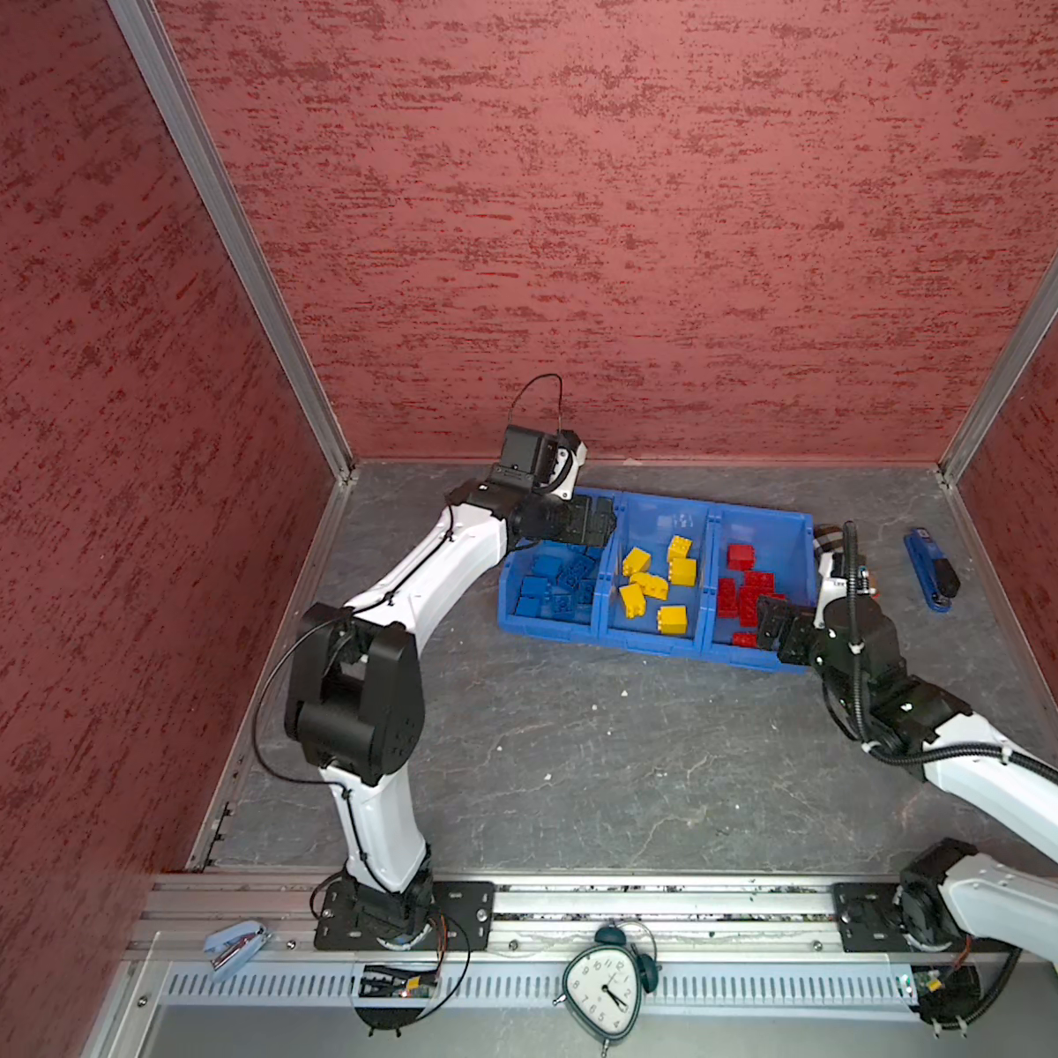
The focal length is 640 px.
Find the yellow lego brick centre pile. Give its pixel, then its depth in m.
(681, 570), 1.049 m
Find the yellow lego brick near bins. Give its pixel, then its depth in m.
(679, 558), 1.067 m
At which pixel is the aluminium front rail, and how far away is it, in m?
(209, 944), 0.724 m
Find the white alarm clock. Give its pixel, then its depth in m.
(611, 968), 0.693 m
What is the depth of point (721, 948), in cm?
74.4
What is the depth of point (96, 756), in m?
0.692
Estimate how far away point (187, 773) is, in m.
0.849
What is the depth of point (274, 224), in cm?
91.2
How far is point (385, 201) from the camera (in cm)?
88.4
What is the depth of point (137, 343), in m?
0.744
